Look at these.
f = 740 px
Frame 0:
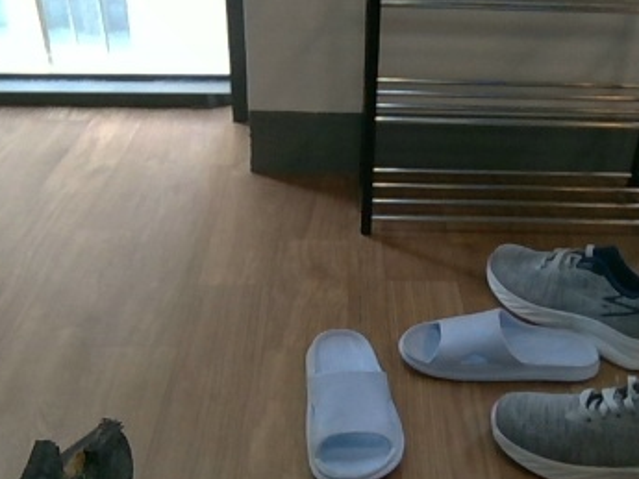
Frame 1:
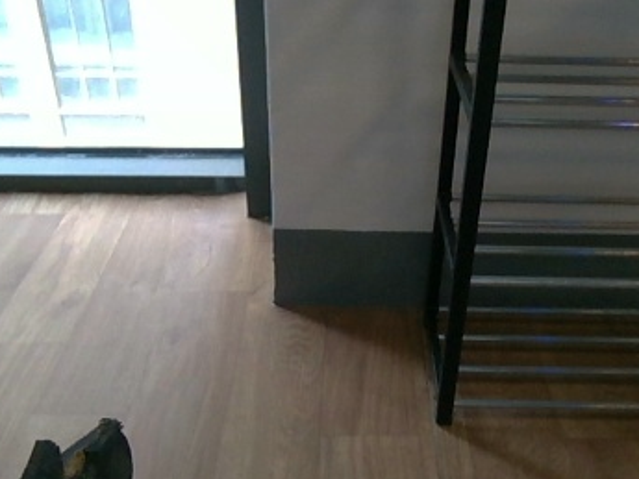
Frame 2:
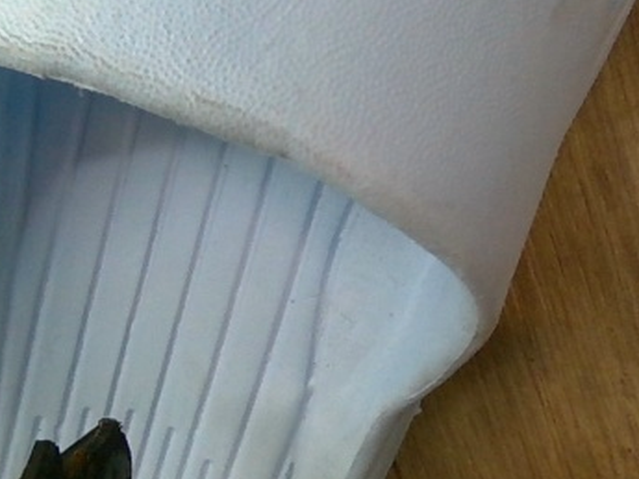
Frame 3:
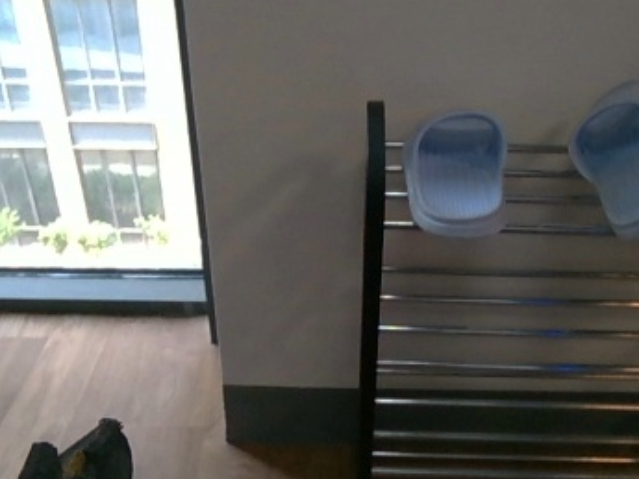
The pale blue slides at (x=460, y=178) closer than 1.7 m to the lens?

Yes.

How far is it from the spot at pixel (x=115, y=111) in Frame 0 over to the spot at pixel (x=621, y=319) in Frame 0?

Roughly 1.24 m.

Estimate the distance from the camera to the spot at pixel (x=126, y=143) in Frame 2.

I'd say 0.13 m.

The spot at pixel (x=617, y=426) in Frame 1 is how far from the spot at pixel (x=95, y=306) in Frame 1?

Looks like 0.69 m.

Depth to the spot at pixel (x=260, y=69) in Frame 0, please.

Maybe 1.32 m.

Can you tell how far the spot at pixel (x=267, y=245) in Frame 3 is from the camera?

It's 0.88 m away.

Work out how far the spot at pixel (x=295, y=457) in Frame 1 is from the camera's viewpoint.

I'd estimate 0.76 m.

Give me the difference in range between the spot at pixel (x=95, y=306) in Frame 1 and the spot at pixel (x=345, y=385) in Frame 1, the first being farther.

Around 0.18 m deeper.

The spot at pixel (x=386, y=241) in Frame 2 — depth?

Approximately 0.12 m.

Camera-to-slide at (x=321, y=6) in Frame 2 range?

0.07 m.

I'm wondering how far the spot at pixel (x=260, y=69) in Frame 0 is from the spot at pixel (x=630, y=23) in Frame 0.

approx 0.64 m

